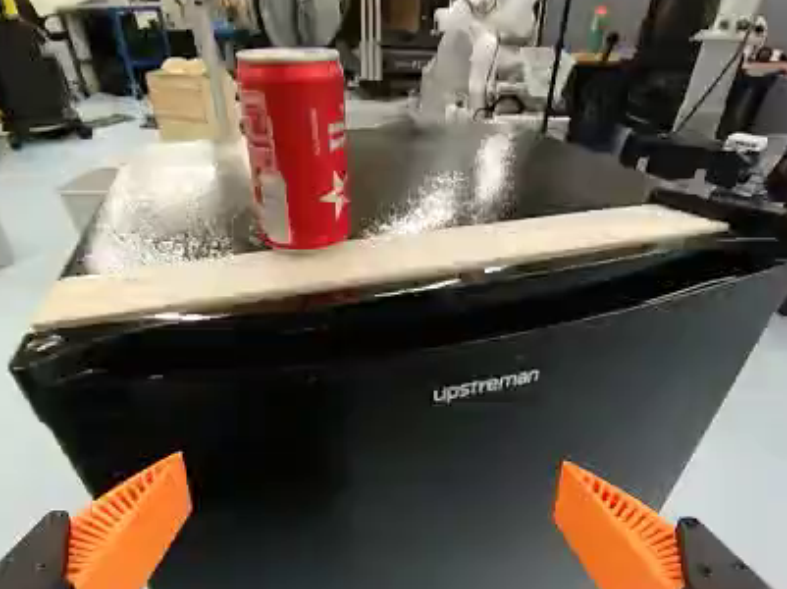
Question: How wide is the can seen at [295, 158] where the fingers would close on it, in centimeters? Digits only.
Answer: 5

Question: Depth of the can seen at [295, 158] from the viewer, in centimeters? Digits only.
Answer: 26

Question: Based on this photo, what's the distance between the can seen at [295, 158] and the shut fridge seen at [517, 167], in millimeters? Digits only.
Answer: 266

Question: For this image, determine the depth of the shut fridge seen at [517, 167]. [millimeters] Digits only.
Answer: 441

